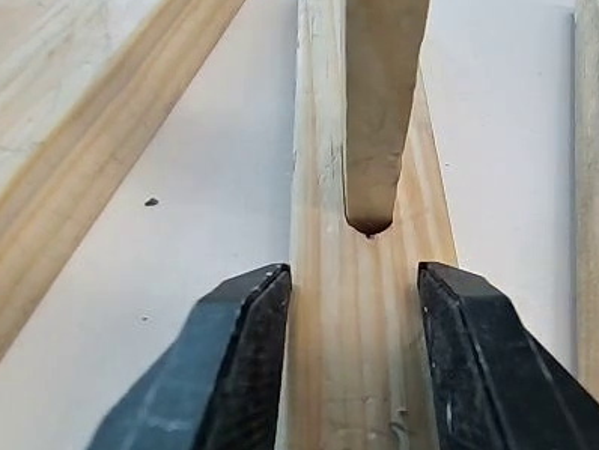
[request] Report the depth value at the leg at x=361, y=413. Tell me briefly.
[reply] About 84 mm from the camera.
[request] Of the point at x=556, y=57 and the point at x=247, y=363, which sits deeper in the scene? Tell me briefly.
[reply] The point at x=556, y=57, I'd say.
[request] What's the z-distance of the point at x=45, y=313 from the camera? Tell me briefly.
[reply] The depth is 115 mm.
